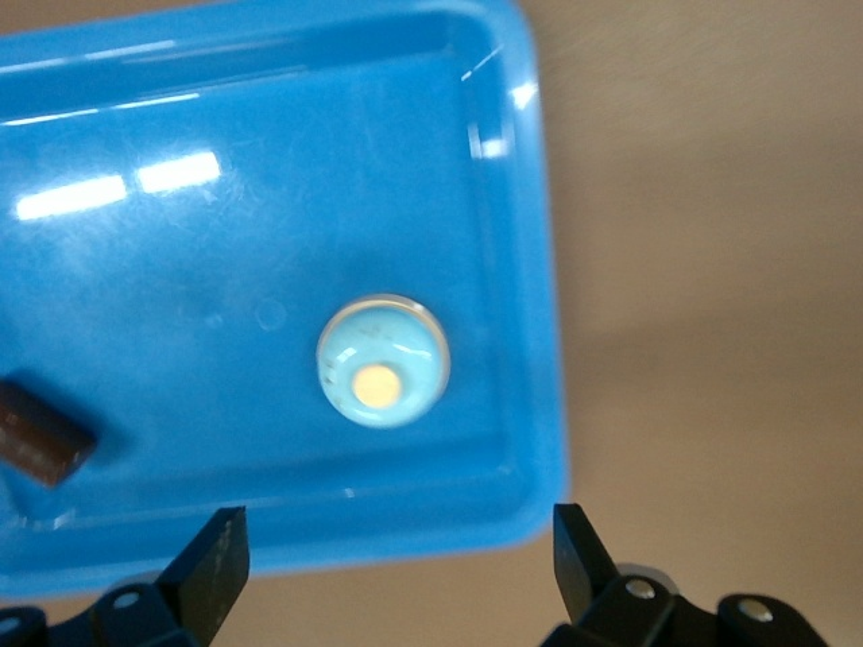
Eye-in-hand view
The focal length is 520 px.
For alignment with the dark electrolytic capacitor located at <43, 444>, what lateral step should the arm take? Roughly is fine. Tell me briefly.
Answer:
Maybe 0.19 m to the left.
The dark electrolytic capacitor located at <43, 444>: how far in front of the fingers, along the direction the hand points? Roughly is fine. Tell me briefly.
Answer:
0.10 m forward.
